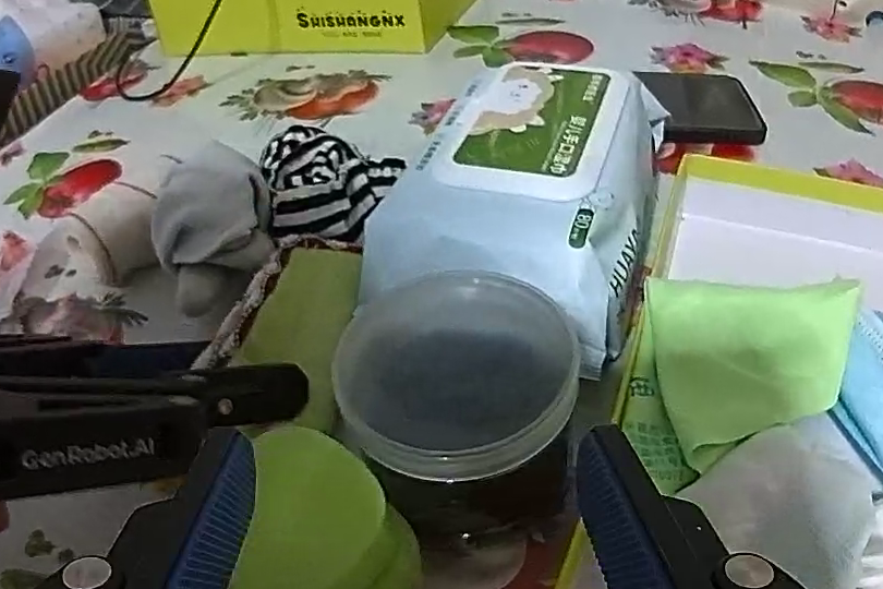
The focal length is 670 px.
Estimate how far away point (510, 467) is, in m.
0.167
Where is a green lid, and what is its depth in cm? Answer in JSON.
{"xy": [318, 545], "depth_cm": 14.6}
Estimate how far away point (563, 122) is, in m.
0.258
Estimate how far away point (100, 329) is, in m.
0.306
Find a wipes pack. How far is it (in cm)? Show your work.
Position in the image: (531, 181)
Opposite edges: (402, 178), (646, 233)
Span in pixels = sqrt((646 - 402)^2 + (233 - 178)^2) = 250 px
Physical span: about 9.7 cm
Depth = focal length * physical span / span in pixels = 670 * 9.7 / 250 = 26.0 cm
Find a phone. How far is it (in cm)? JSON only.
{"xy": [706, 107], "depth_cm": 36.7}
